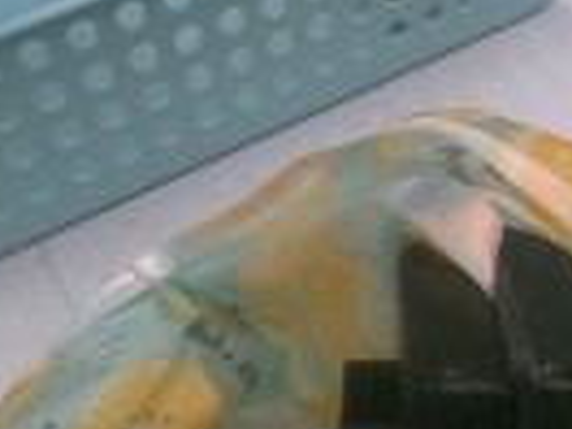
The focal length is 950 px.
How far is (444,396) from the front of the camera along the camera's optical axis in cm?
7.9

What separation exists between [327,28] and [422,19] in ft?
0.131

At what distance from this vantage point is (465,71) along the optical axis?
348 mm

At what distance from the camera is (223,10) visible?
293 mm

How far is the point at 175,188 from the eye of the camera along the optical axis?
32.7 centimetres

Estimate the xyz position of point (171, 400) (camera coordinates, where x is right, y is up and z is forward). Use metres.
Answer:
(-0.027, -0.045, 0.228)

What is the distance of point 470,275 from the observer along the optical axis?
0.111 metres

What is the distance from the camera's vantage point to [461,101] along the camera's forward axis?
0.338 meters

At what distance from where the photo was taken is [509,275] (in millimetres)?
102

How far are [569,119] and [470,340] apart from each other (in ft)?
0.826

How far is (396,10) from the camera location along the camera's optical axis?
12.87 inches

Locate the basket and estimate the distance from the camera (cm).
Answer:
[127,15], 27.8 cm

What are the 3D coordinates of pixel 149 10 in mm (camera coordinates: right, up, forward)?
(-38, 58, 281)
